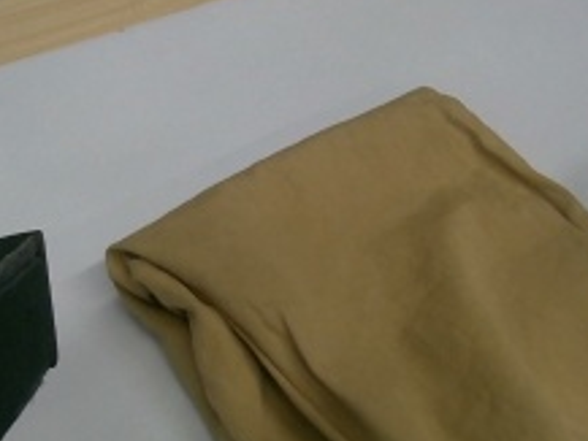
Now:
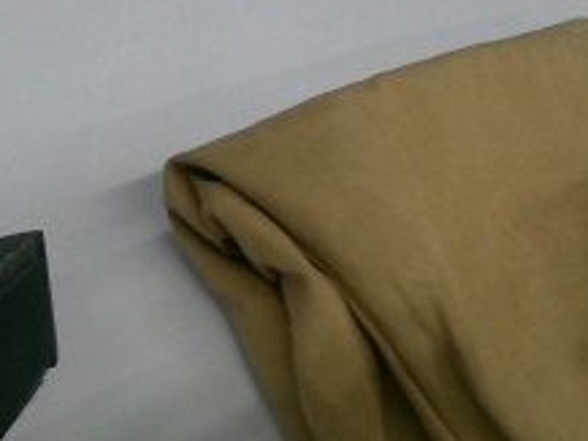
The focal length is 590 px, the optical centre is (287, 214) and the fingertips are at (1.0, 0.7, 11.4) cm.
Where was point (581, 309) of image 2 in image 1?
[404, 304]
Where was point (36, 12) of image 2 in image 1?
[14, 158]
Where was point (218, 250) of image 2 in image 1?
[147, 302]
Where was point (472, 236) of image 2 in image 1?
[328, 265]
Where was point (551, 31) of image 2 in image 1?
[392, 104]
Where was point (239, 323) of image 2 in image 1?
[167, 348]
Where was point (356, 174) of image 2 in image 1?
[232, 238]
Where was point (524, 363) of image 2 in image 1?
[360, 347]
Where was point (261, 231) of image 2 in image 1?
[167, 285]
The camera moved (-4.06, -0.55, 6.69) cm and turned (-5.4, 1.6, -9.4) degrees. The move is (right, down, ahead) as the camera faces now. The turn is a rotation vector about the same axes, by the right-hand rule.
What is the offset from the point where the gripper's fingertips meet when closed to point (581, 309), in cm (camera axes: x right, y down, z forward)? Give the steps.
In image 1: (404, 304)
Lens distortion: small
Corrected for the turn = (404, 304) rotated by (5.4, -1.6, 9.4) degrees = (374, 264)
Disparity in x = 374 - 581 = -207 px
Pixels from centre = 374 - 287 = 87 px
Depth = (focal length × move right - pixels from centre × move ahead) / disparity = (590 × (-4.06) - 87 × 6.69) / (-207) = (-2395.4 - 582.03) / (-207) = -2977.43 / (-207) = 14.4 cm
Right of the camera = (x - centre x) × depth / focal length = (581 - 287) × 14.4 / 590 = 7.2 cm
Down from the camera = (y - centre y) × depth / focal length = (309 - 214) × 14.4 / 590 = 2.3 cm
From the fingertips = (right, down, depth) - fingertips = (7.2, 2.3, 14.4) - (1.0, 0.7, 11.4) = (6.2, 1.6, 3.0) cm
Between the fingers? no
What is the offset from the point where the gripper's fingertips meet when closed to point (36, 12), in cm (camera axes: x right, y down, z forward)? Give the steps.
In image 1: (14, 158)
Lens distortion: small
Corrected for the turn = (14, 158) rotated by (5.4, -1.6, 9.4) degrees = (7, 53)
Disparity in y = 53 - 12 = 41 px
Pixels from centre = 53 - 214 = -161 px
Depth = (focal length × move down - pixels from centre × move ahead) / disparity = (590 × (-0.55) - (-161) × 6.69) / 41 = (-324.5 - (-1077.09)) / 41 = 752.59 / 41 = 18.4 cm
Right of the camera = (x - centre x) × depth / focal length = (36 - 287) × 18.4 / 590 = -7.8 cm
Down from the camera = (y - centre y) × depth / focal length = (12 - 214) × 18.4 / 590 = -6.3 cm
From the fingertips = (right, down, depth) - fingertips = (-7.8, -6.3, 18.4) - (1.0, 0.7, 11.4) = (-8.8, -7.0, 7.0) cm
Between the fingers? no
